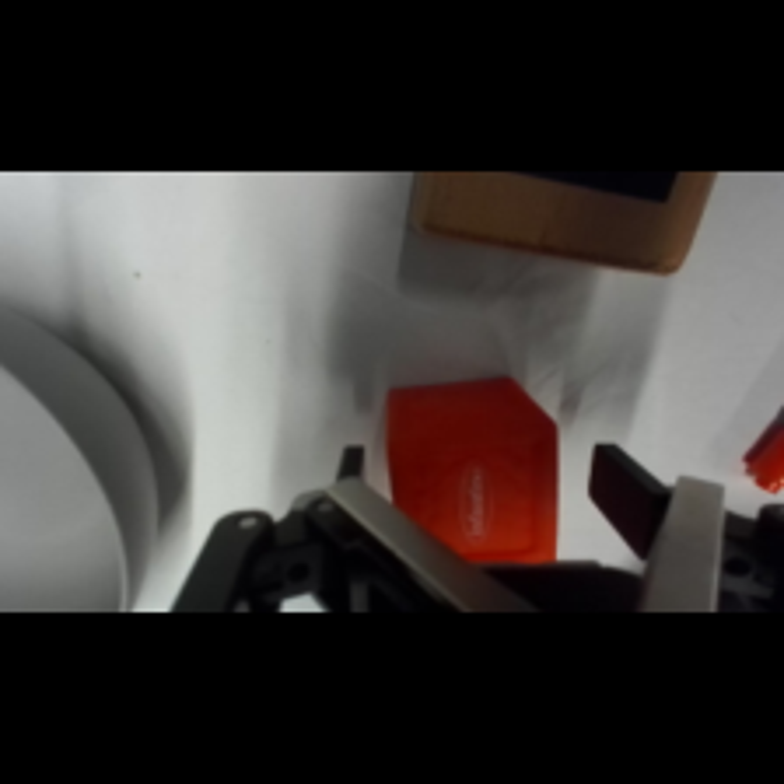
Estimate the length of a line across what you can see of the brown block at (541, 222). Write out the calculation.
Actual size ≈ 8.9 cm
Edges: (414, 222), (698, 222)
Apparent size = 698 − 414 = 284 px
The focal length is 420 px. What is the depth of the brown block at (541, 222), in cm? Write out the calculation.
Distance from the camera = focal length × actual size ÷ apparent size = 420 × 8.9 ÷ 284 = 13.2 cm
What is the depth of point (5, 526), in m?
0.202
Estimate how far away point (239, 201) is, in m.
0.162
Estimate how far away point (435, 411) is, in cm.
15.9
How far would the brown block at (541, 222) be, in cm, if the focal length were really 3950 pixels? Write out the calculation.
Distance from the camera = focal length × actual size ÷ apparent size = 3950 × 8.9 ÷ 284 = 123.8 cm
